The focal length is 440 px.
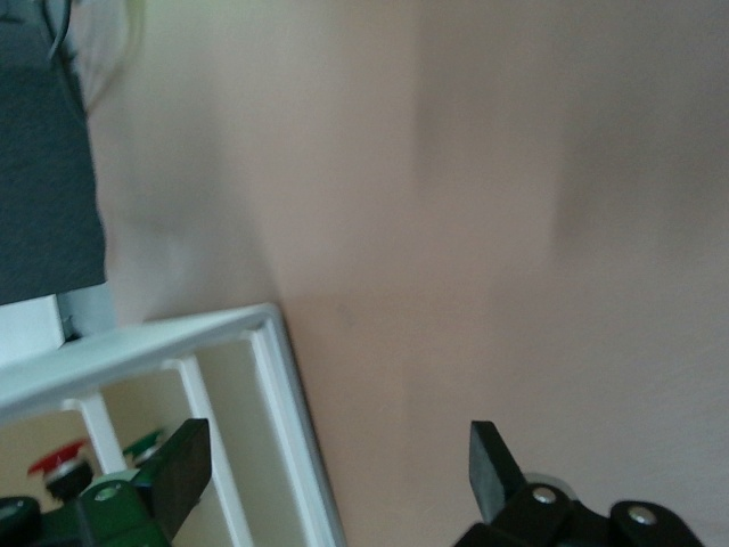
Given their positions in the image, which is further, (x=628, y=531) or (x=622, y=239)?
(x=622, y=239)

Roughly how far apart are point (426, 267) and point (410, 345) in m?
0.058

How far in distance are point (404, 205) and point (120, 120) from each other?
43.2 cm

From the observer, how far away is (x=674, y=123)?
0.584ft

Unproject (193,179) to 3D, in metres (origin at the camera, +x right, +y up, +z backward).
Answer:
(-0.177, 0.100, -0.444)

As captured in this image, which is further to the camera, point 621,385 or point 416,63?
point 416,63

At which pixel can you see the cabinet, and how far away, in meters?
(137, 353), 0.302 meters

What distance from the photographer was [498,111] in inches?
8.84

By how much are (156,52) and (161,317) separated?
31.5cm

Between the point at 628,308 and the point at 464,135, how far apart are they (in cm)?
12.0

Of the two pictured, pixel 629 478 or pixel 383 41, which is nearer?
pixel 629 478

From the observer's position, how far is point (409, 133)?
263 millimetres

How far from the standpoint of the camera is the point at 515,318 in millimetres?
243

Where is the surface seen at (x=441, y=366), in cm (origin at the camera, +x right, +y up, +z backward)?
(4.7, -5.7, -28.6)

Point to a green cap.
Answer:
[146, 445]

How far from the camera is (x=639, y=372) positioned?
8.15 inches

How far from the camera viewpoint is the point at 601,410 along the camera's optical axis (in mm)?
223

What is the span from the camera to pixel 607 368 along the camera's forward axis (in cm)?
21.6

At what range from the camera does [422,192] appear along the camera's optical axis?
0.266m
